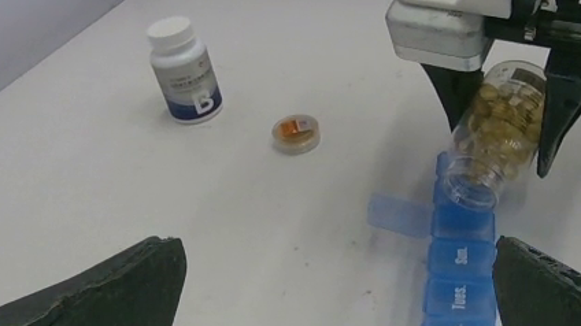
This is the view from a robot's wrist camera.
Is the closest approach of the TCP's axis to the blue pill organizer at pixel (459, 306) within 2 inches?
no
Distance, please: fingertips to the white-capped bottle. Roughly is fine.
14 inches
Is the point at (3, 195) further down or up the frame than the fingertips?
up
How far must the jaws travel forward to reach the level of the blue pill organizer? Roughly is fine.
2 inches
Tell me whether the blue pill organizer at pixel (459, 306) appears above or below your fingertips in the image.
below
